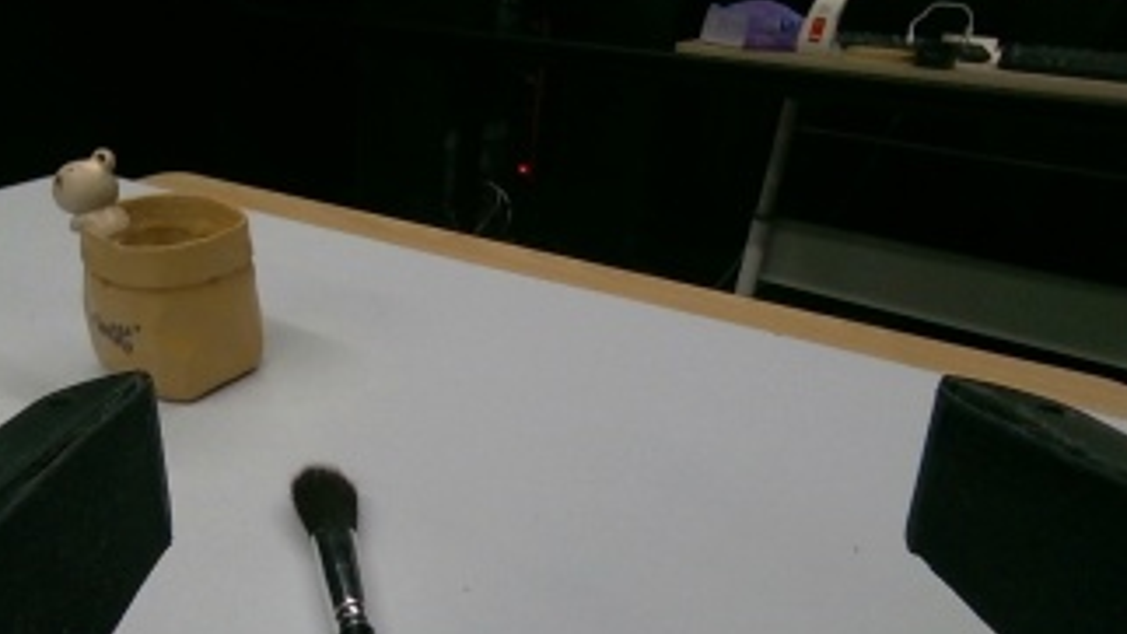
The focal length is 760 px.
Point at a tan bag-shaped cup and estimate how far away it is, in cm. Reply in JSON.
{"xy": [166, 295], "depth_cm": 32.5}
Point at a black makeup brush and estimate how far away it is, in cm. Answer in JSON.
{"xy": [351, 621], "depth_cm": 22.5}
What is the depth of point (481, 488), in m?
0.302
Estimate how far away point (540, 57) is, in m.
1.184
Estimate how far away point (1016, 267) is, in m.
1.443
